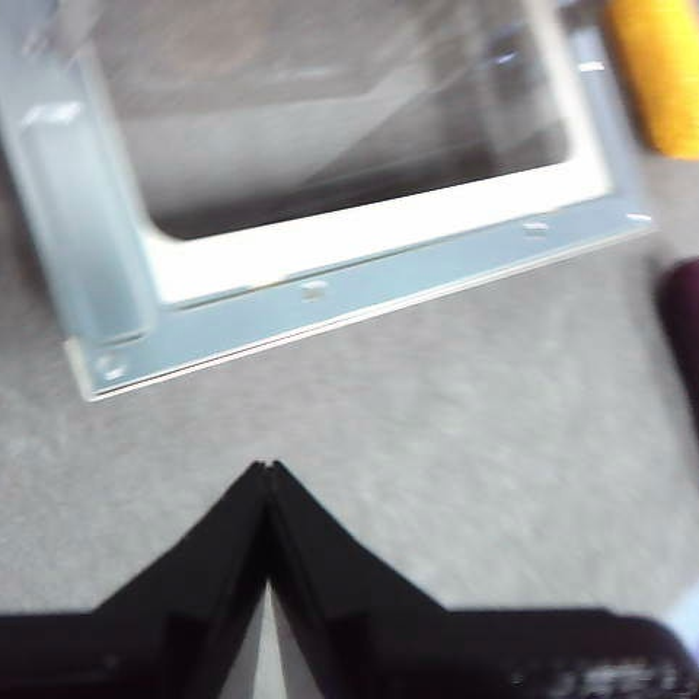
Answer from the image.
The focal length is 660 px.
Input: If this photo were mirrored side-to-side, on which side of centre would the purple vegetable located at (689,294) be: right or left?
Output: left
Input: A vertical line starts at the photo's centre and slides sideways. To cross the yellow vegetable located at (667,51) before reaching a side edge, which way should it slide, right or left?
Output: right
